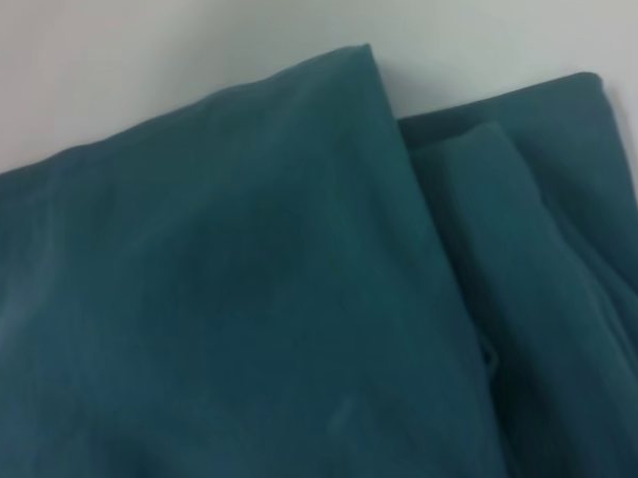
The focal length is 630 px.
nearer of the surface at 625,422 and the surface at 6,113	the surface at 625,422
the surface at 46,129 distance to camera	36 centimetres
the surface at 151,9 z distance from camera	37 centimetres
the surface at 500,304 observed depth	25 centimetres
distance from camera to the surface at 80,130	35 centimetres
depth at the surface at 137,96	35 centimetres
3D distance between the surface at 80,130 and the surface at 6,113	5 centimetres
